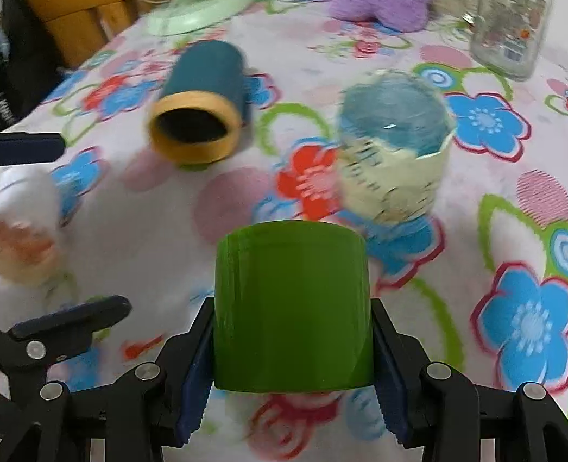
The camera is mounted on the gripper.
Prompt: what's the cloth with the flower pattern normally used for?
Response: covering a table

Prompt: how far is it the green cup at (292, 305) to point (539, 214)
Round it.
Response: 0.20 metres

Prompt: Given the point at (392, 148) and point (560, 93), return the one closer to the camera.
Response: the point at (392, 148)

Prompt: I want to know how far the green cup at (292, 305) is from the camera. Round it.
Response: 0.09 metres

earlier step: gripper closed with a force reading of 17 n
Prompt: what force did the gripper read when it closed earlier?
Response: 17 n

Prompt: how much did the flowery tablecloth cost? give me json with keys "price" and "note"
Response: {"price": null, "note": "can't tell the price from a photo"}

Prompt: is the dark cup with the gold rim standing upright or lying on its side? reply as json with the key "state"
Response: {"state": "lying on its side"}

